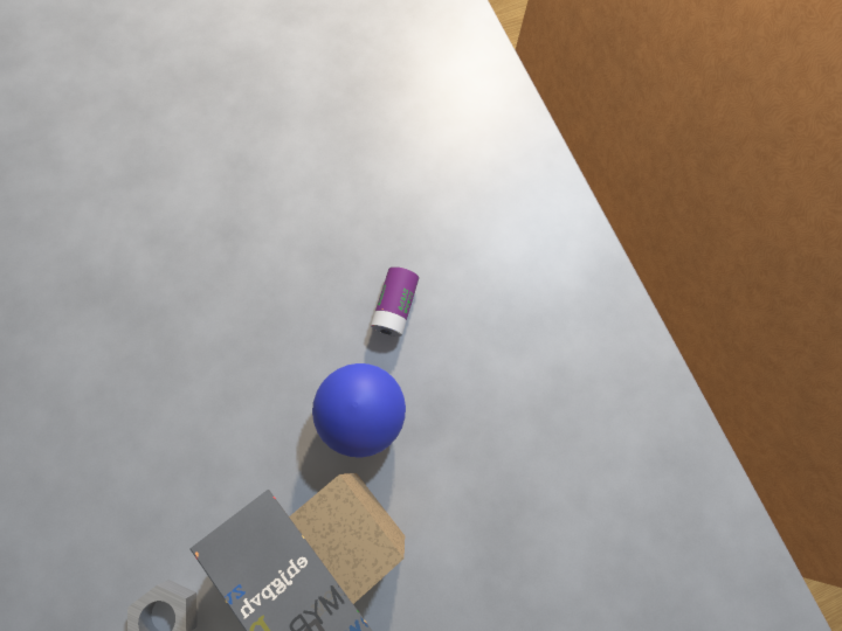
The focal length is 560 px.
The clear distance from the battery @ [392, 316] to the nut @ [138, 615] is 0.227 m.
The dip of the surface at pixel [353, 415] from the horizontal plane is 12°.
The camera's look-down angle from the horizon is 75°.
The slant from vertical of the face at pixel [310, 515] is 90°.
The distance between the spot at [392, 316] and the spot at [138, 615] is 0.267 m.
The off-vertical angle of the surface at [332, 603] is 71°.
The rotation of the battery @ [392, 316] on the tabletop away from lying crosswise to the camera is 74°.
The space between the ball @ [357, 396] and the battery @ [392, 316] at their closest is 0.033 m.
